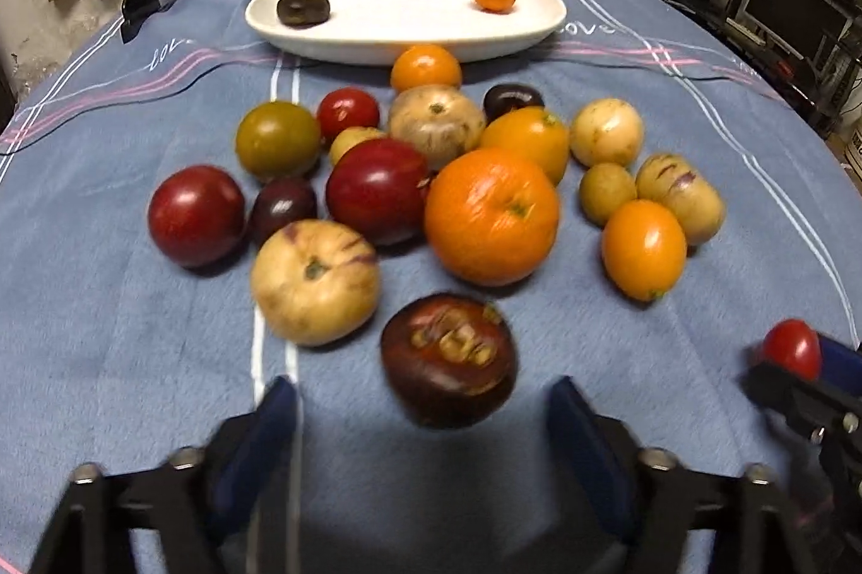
Is there more horizontal room between the small red fruit located at 199,207 and the left edge of the photo than between it and the right edge? No
Which way would you flick the orange located at 493,213, left or right from the camera's view, to shrink its gap to the small red fruit located at 199,207? Left
